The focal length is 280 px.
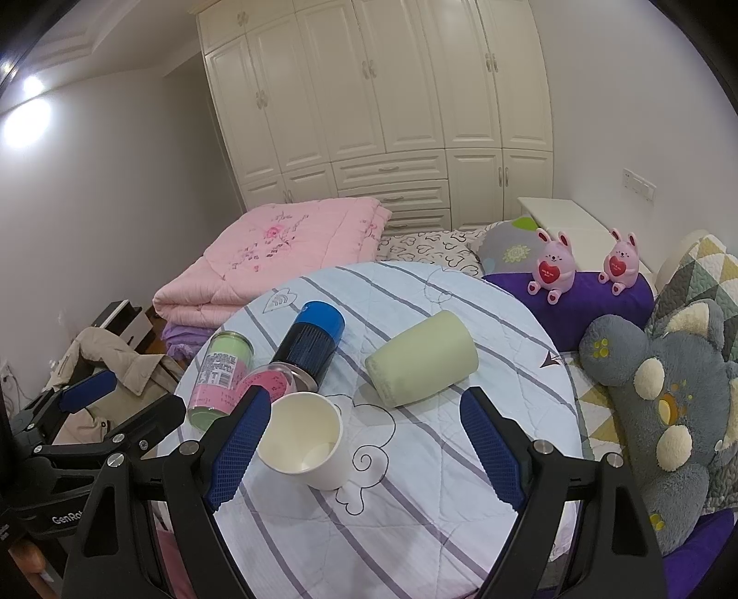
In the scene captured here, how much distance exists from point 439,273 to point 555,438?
327 mm

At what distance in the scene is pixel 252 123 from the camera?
162.4 centimetres

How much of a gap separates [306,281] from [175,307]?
35.23 inches

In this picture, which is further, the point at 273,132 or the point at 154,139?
the point at 154,139

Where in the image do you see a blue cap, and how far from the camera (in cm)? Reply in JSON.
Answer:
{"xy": [321, 315], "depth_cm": 35.6}

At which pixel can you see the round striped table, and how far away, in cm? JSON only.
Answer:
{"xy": [415, 529], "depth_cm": 18.9}

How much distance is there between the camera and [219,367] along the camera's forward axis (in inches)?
12.12

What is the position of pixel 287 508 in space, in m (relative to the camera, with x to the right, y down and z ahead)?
(-0.074, 0.186, 0.221)

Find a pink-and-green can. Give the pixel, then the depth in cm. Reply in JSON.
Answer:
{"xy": [219, 379], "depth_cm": 29.4}

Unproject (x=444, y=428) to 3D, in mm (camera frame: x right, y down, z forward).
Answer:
(82, 114, 264)

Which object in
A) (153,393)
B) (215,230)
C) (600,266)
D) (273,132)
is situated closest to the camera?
(153,393)

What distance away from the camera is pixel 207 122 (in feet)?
8.282

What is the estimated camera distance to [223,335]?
1.171 ft

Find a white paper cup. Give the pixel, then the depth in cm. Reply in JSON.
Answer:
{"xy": [304, 439], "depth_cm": 24.7}

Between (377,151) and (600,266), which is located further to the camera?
(377,151)

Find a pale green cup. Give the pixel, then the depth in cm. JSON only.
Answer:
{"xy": [422, 360], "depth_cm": 26.9}

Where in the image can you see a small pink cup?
(267,382)

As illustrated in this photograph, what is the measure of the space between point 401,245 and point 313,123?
1.079m

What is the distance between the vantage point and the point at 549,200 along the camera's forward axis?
1327mm

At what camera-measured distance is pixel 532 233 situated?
1.052 meters

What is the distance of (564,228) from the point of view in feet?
3.390

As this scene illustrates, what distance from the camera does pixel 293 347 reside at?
0.316 meters

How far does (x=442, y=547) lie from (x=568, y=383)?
231mm
